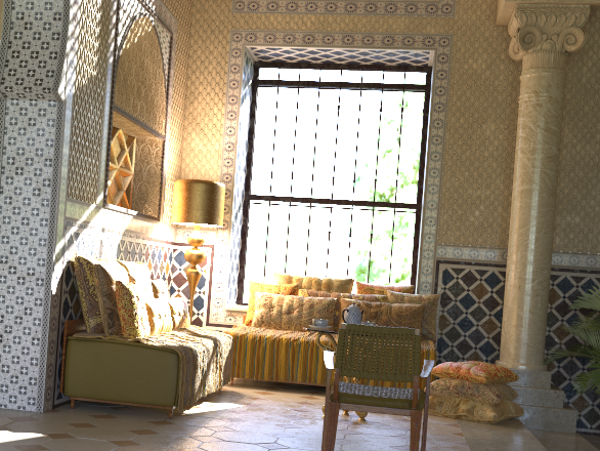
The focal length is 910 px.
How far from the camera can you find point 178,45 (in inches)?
525

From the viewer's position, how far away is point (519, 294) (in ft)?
40.5

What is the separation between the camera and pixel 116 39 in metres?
10.4

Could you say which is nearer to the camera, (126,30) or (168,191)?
(126,30)

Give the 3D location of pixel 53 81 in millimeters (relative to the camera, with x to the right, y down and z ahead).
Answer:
(-2397, -1401, 8766)

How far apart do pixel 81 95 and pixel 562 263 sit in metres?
7.32

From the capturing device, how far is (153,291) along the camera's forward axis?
10.9 m

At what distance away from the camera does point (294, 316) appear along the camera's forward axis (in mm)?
12725

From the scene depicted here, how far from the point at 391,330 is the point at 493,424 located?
420 centimetres

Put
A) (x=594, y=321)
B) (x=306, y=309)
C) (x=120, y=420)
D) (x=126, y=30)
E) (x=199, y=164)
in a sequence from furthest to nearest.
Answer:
(x=199, y=164)
(x=306, y=309)
(x=594, y=321)
(x=126, y=30)
(x=120, y=420)

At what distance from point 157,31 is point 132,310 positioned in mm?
4522

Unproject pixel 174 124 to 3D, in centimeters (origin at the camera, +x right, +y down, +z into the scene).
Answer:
(-185, -148, 1334)

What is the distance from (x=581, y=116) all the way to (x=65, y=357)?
26.7 ft

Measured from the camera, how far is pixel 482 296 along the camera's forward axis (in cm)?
1328

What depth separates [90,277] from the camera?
9439 millimetres

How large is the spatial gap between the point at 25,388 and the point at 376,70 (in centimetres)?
817

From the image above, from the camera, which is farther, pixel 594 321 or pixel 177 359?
pixel 594 321

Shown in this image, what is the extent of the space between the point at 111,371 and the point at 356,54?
7024 millimetres

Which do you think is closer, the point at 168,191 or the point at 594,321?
the point at 594,321

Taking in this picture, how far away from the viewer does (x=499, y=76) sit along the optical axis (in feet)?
44.2

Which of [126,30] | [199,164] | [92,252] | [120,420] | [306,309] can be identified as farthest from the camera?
[199,164]

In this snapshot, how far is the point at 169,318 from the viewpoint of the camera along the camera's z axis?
10.4 metres

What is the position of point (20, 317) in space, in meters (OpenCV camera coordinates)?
(-2.78, 0.91, 8.81)
